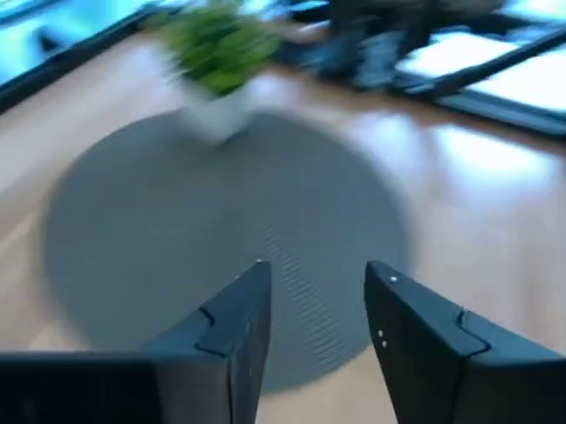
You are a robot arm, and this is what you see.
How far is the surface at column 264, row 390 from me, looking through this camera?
Roughly 28.8 cm from the viewpoint.
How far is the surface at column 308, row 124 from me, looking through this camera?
Roughly 53.4 cm from the viewpoint.
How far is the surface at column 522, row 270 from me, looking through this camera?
Roughly 39.7 cm from the viewpoint.
